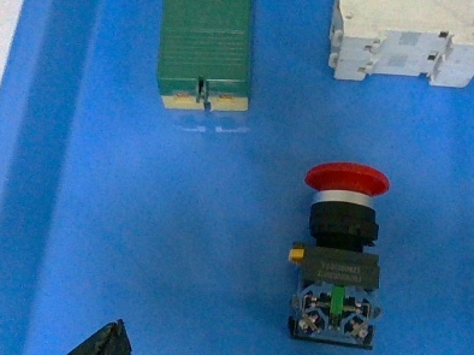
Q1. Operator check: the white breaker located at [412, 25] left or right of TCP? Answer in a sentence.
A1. It's right for the white breaker located at [412, 25].

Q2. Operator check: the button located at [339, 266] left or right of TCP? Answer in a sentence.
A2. It's right for the button located at [339, 266].

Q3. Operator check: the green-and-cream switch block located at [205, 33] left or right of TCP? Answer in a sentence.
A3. It's left for the green-and-cream switch block located at [205, 33].

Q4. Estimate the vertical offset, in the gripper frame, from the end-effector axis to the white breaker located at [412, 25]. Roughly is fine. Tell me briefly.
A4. 38 millimetres up in the wrist view.

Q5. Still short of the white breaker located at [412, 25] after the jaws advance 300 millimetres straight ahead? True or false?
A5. False.

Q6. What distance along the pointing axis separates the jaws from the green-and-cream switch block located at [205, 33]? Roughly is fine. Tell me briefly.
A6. Looks like 168 millimetres.

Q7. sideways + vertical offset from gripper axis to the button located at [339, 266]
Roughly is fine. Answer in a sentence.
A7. To center the button located at [339, 266] on the tool axis, the gripper moves 18 millimetres right and 41 millimetres down.

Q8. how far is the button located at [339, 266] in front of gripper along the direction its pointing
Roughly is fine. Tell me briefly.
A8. 82 millimetres along the approach axis.

